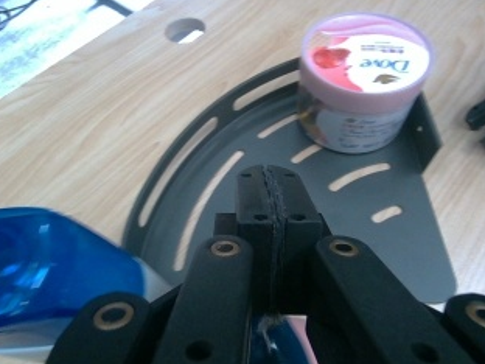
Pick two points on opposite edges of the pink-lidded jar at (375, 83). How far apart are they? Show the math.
Real span: about 8.5 cm
Edge pixels: (301, 80), (422, 85)
Span in pixels = sqrt((422 - 301)^2 + (85 - 80)^2) = 121 px
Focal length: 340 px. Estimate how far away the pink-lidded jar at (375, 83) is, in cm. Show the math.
Depth = focal length * real span / span in pixels = 340 * 8.5 / 121 = 23.9 cm
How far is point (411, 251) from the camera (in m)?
0.240
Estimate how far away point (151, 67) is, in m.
0.374
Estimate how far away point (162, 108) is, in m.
0.339
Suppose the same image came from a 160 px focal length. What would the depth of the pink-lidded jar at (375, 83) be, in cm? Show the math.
Depth = focal length * real span / span in pixels = 160 * 8.5 / 121 = 11.2 cm
